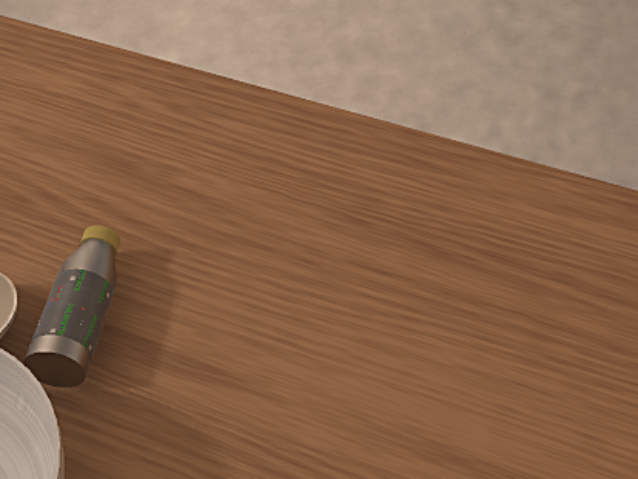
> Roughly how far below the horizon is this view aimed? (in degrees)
roughly 48 deg
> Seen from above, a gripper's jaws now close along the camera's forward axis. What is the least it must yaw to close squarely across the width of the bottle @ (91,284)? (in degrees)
roughly 82 deg
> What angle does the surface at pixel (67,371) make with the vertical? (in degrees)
roughly 0 deg
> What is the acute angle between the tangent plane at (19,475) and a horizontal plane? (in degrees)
roughly 34 deg
